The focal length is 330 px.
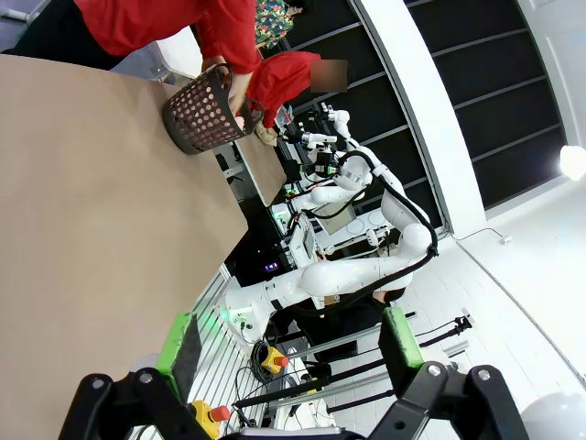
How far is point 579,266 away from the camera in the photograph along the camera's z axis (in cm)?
236.0

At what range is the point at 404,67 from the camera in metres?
3.805

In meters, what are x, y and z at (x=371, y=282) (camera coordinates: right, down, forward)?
(0.254, 0.185, 1.036)

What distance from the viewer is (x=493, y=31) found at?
3.422m

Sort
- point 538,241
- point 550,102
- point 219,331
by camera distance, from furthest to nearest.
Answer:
point 550,102 → point 538,241 → point 219,331

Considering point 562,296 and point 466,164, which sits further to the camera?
point 466,164

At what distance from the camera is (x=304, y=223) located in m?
2.797

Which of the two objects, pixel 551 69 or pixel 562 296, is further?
pixel 551 69

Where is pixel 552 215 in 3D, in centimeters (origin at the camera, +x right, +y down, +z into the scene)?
(333.2, -11.9, 332.7)

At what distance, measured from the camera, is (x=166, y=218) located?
72.2 cm

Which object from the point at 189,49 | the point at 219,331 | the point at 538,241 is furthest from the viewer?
the point at 538,241

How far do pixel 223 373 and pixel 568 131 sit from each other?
5.287m

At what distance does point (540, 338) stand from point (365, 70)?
3.763 meters

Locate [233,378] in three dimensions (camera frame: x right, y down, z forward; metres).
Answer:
(-0.187, 0.484, 0.967)

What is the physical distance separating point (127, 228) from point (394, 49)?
4222 mm

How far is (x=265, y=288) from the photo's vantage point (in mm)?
1089

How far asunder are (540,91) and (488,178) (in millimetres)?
1606

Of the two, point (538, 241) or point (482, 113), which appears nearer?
point (538, 241)

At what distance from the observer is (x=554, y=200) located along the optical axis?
3.574m

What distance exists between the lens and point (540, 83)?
3.518 m

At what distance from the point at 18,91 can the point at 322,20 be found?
174.26 inches

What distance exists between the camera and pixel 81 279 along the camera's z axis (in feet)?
1.393

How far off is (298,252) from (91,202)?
1.867 m
